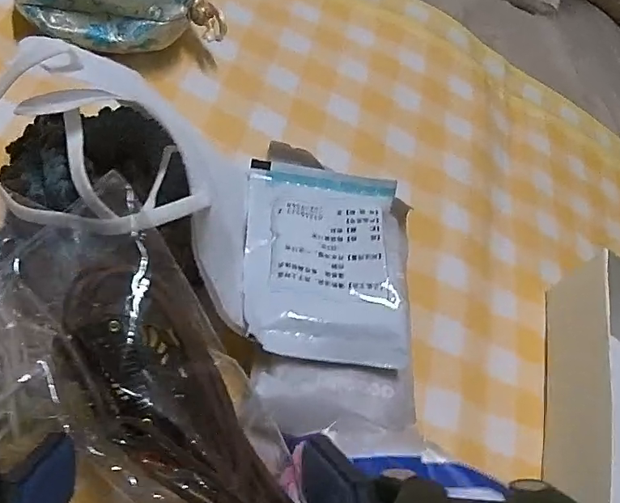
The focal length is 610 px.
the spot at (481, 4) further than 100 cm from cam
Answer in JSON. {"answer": false}
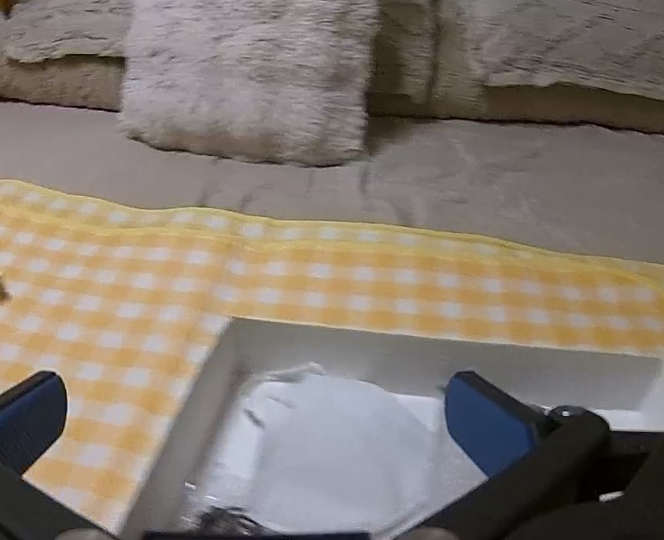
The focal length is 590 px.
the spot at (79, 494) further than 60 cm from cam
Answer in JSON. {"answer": false}
